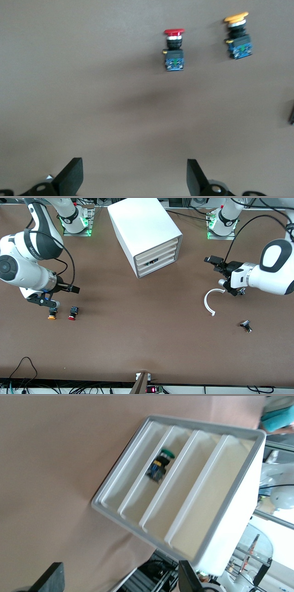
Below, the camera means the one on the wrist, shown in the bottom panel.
[request] Tell me the sideways offset of the drawer at pixel (143,495) relative to the end effector.
[reply] 1.2 inches right
[request] Give the up/down error between the gripper's forward axis and the drawer at pixel (143,495), measured in the wrist camera view.
[reply] 1.2 inches up
[request] Would the hand remain short of the drawer at pixel (143,495) following a 18 inches forward move along its axis? Write 1 for yes and 0 for no.
[reply] 0
